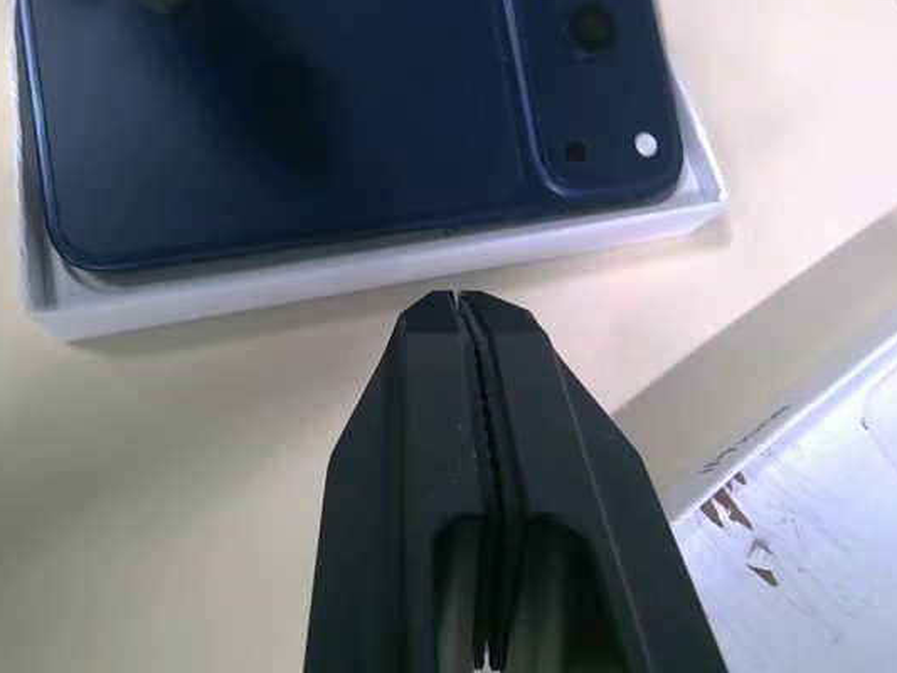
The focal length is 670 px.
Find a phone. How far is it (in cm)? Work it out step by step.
Position in the image: (532, 21)
Opposite edges: (24, 122), (662, 43)
Span in pixels = √((662 − 24)² + (122 − 43)²) = 643 px
Real span ≈ 14.7 cm
Depth = focal length × real span / span in pixels = 670 × 14.7 / 643 = 15.3 cm
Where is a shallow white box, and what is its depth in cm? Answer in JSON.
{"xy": [76, 303], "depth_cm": 13.5}
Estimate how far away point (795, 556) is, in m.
0.155
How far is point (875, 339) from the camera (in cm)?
18.0
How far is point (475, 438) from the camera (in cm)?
6.5
